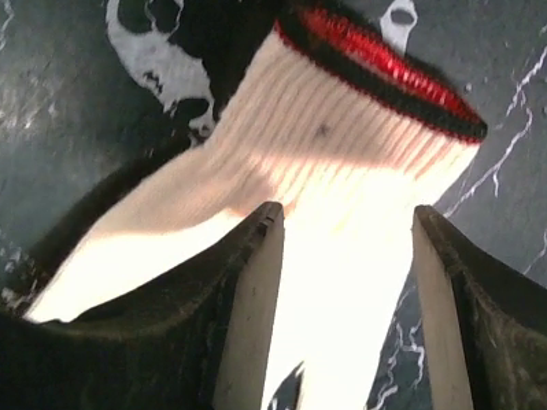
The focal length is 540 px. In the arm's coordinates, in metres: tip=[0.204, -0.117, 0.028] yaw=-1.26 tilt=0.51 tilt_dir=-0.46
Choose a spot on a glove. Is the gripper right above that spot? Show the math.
Glove: pixel (337, 129)
Going straight down, the gripper lands at: (333, 193)
Gap right in the image ≈ 0.001 m
Gap up in the image ≈ 0.022 m
Image right, in the arm's axes = (cos(yaw), sin(yaw)) = (cos(-1.26), sin(-1.26)) = (0.306, -0.952)
Image up, in the arm's axes = (-sin(yaw), cos(yaw)) = (0.952, 0.306)
Move = gap right · image right + gap up · image up = 0.001 · (0.306, -0.952) + 0.022 · (0.952, 0.306) = (0.021, 0.006) m
Goal = tip + move = (0.204, -0.117) + (0.021, 0.006) = (0.225, -0.111) m
Length of the move = √(0.021² + 0.006²) = 0.022 m
Lined up (within 0.02 m)? 0.022 ≥ 0.02, so no
